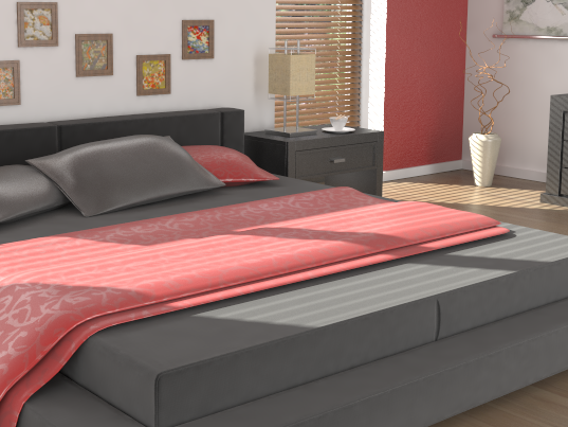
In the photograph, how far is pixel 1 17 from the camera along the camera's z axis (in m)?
4.00

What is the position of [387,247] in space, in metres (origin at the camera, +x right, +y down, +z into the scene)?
(0.32, 0.10, 2.97)

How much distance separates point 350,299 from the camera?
2.56 metres

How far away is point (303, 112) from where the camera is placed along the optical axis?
5.70 meters

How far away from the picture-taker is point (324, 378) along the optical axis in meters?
2.34

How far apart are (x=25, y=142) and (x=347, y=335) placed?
6.99ft

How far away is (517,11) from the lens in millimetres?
6009

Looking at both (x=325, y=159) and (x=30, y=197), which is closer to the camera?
(x=30, y=197)

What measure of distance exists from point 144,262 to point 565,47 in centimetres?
396

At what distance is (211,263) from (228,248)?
0.61ft

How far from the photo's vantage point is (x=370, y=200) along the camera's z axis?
371 cm

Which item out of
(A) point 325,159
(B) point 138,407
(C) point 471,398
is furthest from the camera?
(A) point 325,159

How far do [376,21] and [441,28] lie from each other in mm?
542

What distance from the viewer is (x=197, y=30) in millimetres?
4720

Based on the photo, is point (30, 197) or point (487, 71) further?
point (487, 71)

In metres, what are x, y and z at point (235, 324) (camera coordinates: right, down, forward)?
(-0.12, 0.27, 2.33)

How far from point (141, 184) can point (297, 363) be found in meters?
1.56

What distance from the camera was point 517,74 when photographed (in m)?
6.10

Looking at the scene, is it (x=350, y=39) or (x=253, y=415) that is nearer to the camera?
(x=253, y=415)

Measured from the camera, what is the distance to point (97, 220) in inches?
134

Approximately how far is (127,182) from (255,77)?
1.62m

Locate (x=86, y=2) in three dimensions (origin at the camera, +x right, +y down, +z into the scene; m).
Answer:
(-0.92, -0.98, 4.27)

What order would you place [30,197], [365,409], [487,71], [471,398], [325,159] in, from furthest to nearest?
[487,71]
[325,159]
[30,197]
[471,398]
[365,409]
